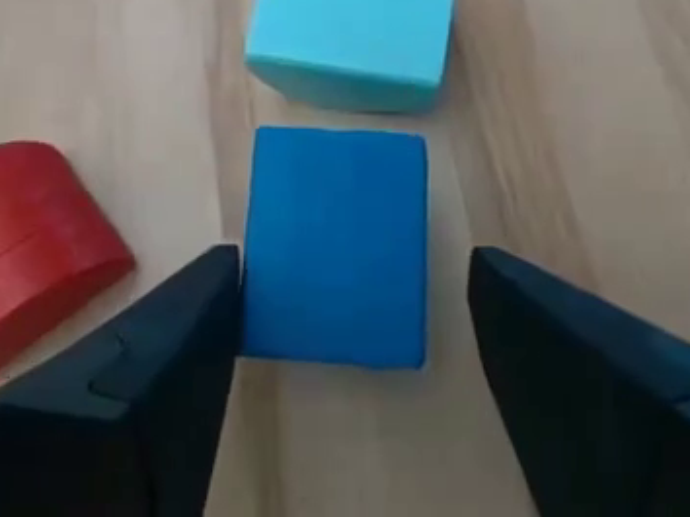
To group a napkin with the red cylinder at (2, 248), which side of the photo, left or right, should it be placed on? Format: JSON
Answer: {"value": "left"}
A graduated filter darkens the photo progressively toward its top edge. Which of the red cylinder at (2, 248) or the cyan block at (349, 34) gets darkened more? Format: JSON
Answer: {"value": "the cyan block"}
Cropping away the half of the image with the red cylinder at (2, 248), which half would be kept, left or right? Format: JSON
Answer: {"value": "right"}
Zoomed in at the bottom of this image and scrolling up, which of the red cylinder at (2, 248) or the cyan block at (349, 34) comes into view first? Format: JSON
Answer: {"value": "the red cylinder"}
